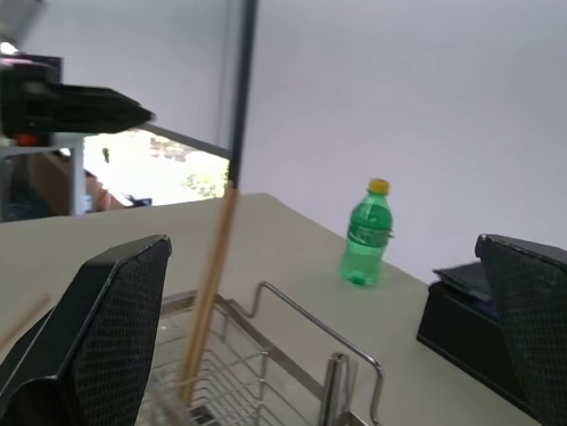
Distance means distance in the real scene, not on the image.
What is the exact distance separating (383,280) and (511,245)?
64.8cm

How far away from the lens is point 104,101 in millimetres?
325

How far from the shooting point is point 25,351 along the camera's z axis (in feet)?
0.194

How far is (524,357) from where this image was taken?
86 mm

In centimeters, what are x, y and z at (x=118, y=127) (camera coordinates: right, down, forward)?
(-12.7, -6.7, 33.8)

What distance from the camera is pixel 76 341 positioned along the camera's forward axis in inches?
2.37

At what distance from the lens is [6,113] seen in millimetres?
307

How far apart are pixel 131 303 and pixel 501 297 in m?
0.075

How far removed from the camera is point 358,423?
23.6 centimetres

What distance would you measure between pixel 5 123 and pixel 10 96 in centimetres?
2.0

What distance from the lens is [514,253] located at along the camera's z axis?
9.1 centimetres

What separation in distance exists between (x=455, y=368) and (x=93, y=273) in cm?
55.7

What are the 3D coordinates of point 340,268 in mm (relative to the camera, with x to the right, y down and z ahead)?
(94, 91, 746)

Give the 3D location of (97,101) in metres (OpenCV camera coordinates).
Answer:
(-0.138, -0.082, 0.323)

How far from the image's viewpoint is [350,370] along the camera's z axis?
0.810 feet

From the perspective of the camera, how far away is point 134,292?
7.9 cm

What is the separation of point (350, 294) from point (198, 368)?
0.403 meters
